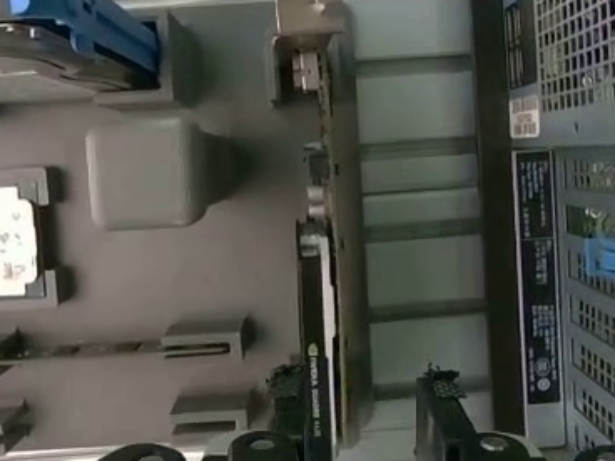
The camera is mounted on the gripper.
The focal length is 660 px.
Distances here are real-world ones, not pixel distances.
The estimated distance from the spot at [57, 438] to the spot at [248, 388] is 9.6 cm.
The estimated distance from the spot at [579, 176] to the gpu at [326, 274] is 12.0 cm.
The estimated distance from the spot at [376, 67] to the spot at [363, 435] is 18.2 cm.
